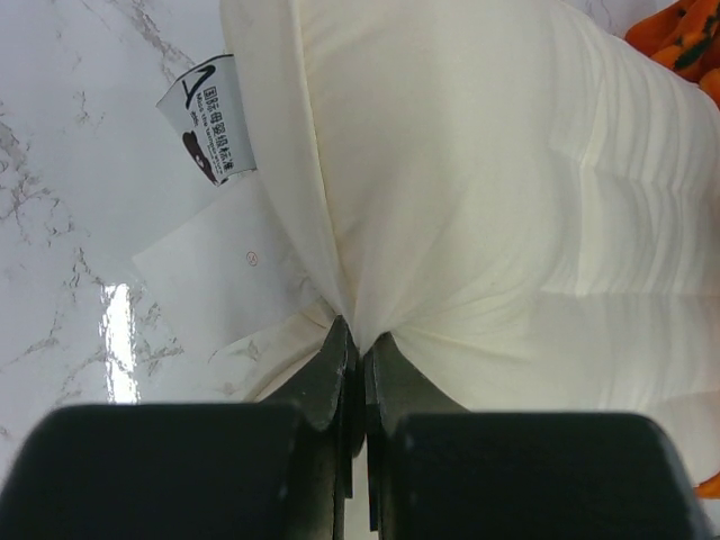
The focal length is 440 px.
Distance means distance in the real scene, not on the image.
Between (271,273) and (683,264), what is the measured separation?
26.2 cm

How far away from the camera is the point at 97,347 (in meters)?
0.258

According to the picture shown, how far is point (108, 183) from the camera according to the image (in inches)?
10.19

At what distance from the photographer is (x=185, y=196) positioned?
0.273 meters

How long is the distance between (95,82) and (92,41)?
0.079ft

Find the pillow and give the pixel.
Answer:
(484, 203)

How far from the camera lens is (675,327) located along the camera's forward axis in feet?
0.901

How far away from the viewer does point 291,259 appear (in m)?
0.284

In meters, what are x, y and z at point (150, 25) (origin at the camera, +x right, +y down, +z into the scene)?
(-0.132, -0.150, 0.266)

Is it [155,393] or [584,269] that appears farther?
[155,393]

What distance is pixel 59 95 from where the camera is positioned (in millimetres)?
250

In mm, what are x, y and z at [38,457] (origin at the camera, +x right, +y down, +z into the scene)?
(-25, 14, 33)

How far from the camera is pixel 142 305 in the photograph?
0.266m

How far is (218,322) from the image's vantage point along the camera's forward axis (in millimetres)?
280

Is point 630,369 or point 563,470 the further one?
point 630,369

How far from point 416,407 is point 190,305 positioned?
0.231m

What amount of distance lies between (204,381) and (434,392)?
0.229 meters

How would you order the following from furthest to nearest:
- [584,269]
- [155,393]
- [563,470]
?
[155,393]
[584,269]
[563,470]
